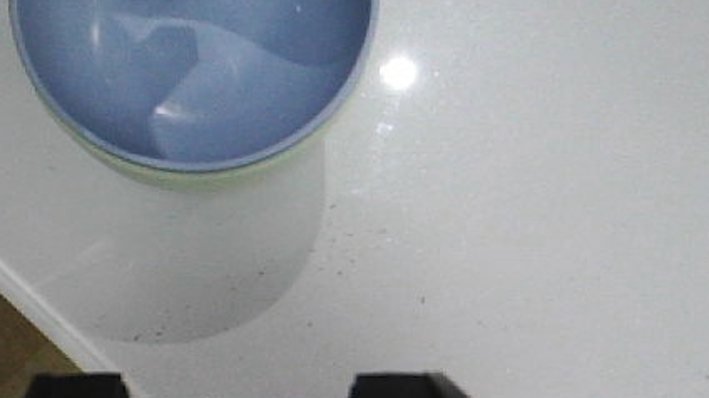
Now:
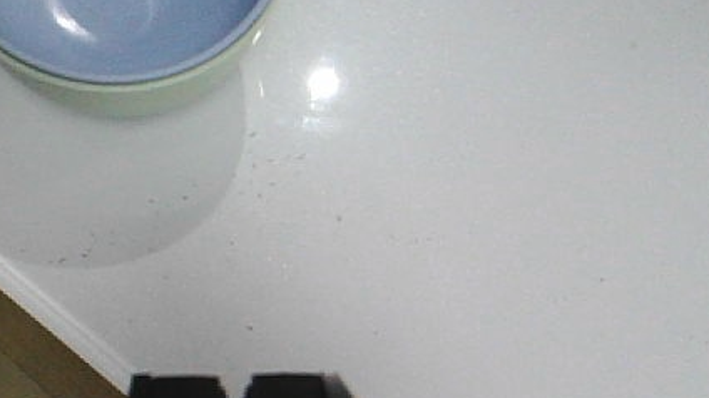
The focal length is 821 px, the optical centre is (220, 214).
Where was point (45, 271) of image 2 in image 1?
[121, 348]
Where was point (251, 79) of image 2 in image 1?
[331, 147]
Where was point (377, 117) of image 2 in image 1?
[463, 190]
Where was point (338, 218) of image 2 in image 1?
[421, 298]
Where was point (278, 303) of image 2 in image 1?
hidden
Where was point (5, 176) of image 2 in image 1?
[83, 248]
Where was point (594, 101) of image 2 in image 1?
[700, 173]
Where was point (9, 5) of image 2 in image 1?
[88, 79]
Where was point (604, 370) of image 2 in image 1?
out of view
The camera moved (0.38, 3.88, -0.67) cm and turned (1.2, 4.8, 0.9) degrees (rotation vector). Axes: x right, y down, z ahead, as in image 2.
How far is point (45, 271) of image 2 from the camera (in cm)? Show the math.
Same point in image 1: (121, 348)
Lens distortion: small
Corrected for the turn = (121, 348) rotated by (-1.2, -4.8, -0.9) degrees = (52, 370)
Parallax in y = 370 - 271 = 99 px
Pixels from centre = 370 - 214 = 156 px
Depth = (focal length * move down - pixels from centre * move ahead) / parallax = (821 * 3.88 - 156 * (-0.67)) / 99 = (3185.48 - (-104.52)) / 99 = 3290 / 99 = 33.2 cm
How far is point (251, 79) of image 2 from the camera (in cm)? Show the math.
Same point in image 1: (331, 147)
Lens distortion: small
Corrected for the turn = (331, 147) rotated by (-1.2, -4.8, -0.9) degrees = (261, 164)
Parallax in y = 164 - 79 = 85 px
Pixels from centre = 164 - 214 = -50 px
Depth = (focal length * move down - pixels from centre * move ahead) / parallax = (821 * 3.88 - (-50) * (-0.67)) / 85 = (3185.48 - 33.5) / 85 = 3151.98 / 85 = 37.1 cm
